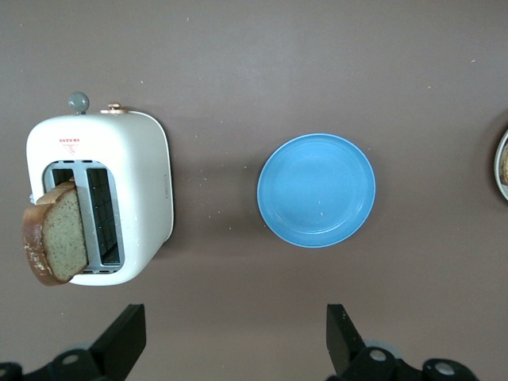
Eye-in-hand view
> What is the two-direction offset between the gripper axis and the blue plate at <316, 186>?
right: 112 mm, up: 43 mm
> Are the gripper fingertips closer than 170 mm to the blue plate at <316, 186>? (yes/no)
no
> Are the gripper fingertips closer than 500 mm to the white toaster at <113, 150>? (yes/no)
yes
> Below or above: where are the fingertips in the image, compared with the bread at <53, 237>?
below
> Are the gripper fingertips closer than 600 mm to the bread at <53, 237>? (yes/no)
yes
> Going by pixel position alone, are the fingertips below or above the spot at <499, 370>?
above
